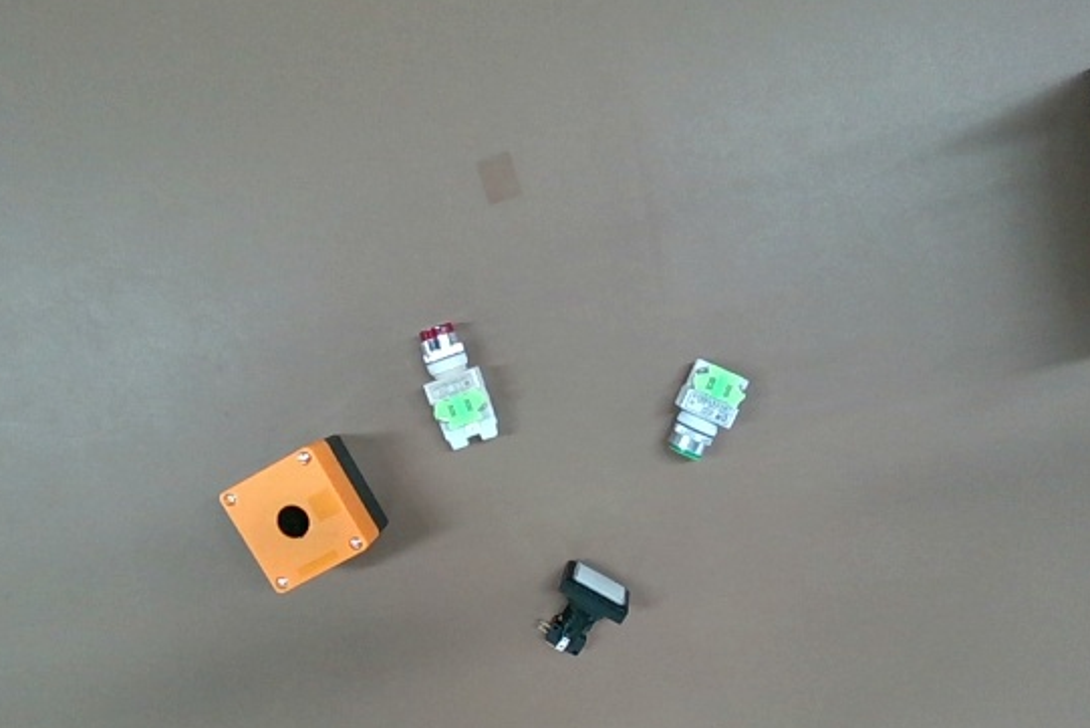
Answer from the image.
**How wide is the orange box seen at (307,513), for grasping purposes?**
Something like 89 millimeters.

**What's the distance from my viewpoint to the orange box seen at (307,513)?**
I'd estimate 503 millimeters.

